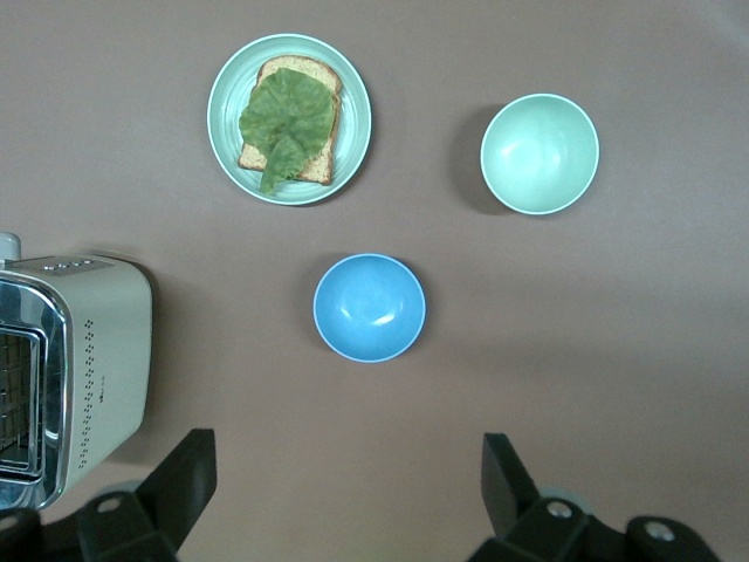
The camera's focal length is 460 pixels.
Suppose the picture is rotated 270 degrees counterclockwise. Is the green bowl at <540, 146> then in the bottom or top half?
bottom
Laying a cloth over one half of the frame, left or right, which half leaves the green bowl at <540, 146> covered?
right
